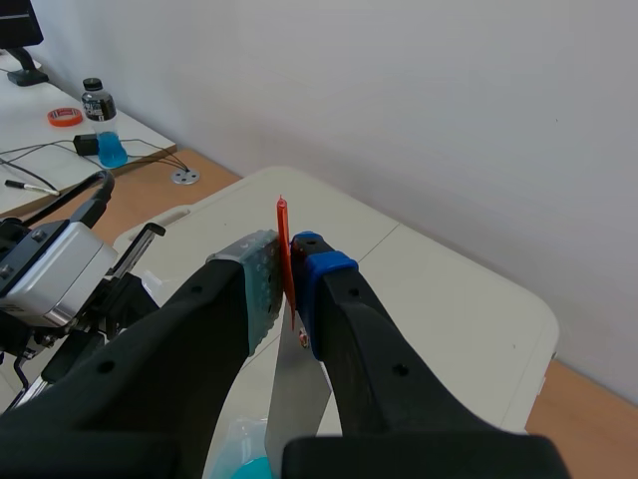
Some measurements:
Operator: What does the blue solution near column 112, row 154 measure lengthwise?
Robot: 0.092 m.
Operator: Looking at the picture, what's the actual width of the blue solution near column 112, row 154?
Robot: 0.063 m.
Operator: From this vantage point, how far off is the blue solution near column 112, row 154?
Robot: 1.033 m.
